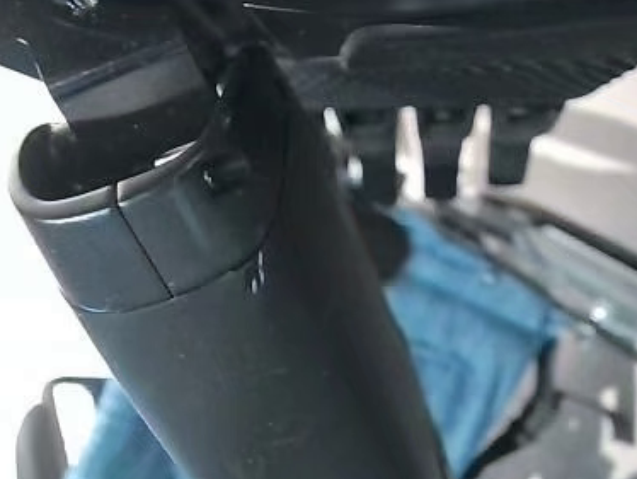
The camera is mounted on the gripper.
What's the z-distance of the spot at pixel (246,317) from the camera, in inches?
About 2.7 in.
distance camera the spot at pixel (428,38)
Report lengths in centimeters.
About 6.1 cm.
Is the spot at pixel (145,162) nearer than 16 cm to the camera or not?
Yes.
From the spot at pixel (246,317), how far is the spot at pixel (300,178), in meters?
About 0.020 m.
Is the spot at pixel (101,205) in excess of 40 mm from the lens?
Yes.
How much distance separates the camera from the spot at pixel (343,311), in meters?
About 0.077 m.
